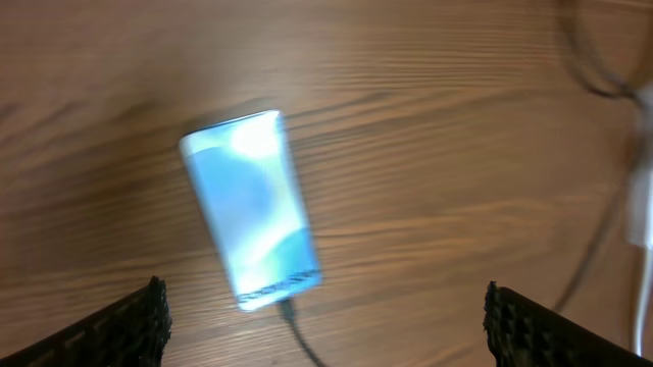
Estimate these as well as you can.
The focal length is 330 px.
### am I lined up on the phone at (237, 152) to within 40 millimeters
nope

### please estimate depth for the phone
[millimeters] Leave out the unit.
256

